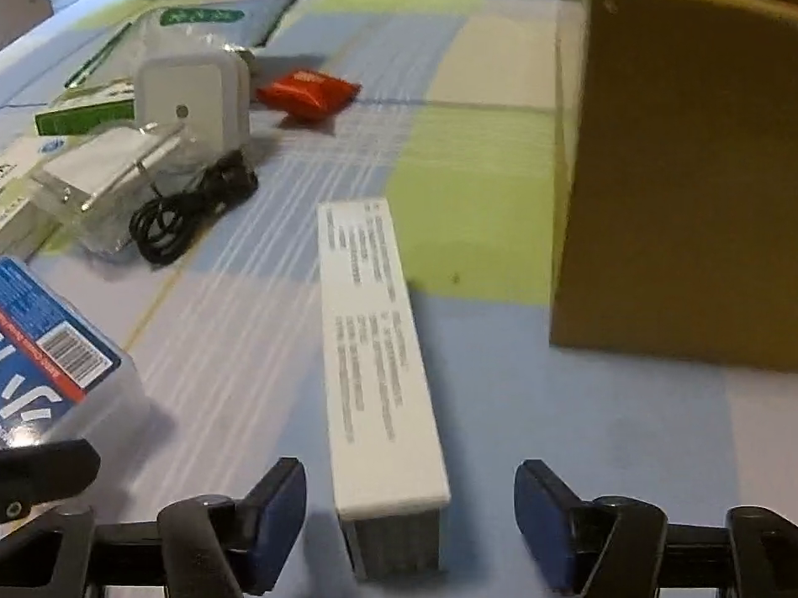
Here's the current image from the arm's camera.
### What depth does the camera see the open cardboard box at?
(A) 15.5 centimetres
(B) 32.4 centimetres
A

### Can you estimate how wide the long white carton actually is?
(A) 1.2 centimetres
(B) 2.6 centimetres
B

